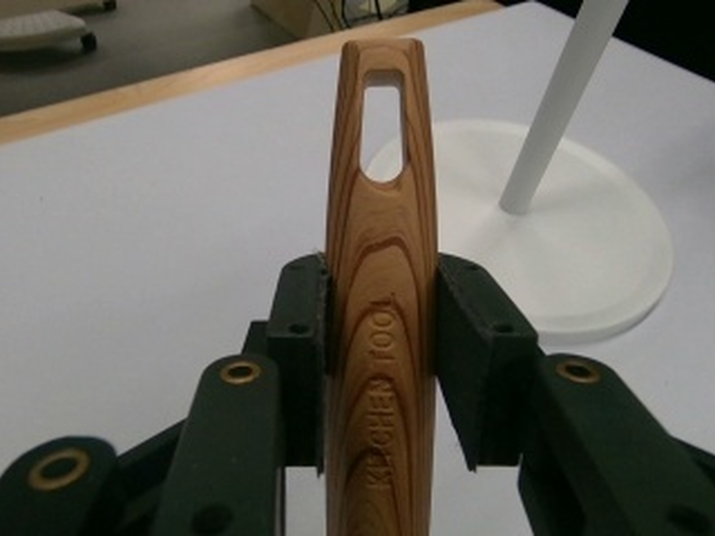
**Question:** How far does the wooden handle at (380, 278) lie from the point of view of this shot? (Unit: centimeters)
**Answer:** It's roughly 9.6 cm from the lens.

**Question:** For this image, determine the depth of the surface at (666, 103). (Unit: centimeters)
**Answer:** It's about 46.7 cm away.

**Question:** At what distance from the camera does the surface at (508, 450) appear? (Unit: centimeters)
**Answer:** 8.2 cm from the camera.

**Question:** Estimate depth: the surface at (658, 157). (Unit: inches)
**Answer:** Maybe 16.1 in.

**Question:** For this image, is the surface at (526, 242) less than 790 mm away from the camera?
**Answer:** yes

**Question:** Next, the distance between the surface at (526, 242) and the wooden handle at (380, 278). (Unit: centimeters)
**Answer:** About 25.2 cm, straight-line.

